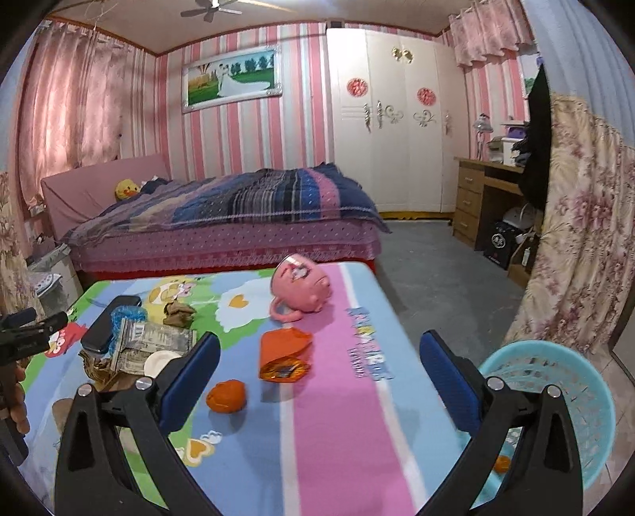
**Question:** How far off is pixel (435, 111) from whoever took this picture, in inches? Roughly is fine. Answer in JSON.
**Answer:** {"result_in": 81}

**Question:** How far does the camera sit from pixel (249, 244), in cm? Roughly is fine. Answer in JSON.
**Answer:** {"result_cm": 112}

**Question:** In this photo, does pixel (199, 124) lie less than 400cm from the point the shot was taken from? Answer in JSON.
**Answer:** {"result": true}

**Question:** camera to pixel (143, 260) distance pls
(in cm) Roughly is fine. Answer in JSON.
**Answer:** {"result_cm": 112}

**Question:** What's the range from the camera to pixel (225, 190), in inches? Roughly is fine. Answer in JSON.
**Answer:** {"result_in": 55}

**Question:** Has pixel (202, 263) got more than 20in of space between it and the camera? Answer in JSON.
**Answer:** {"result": true}

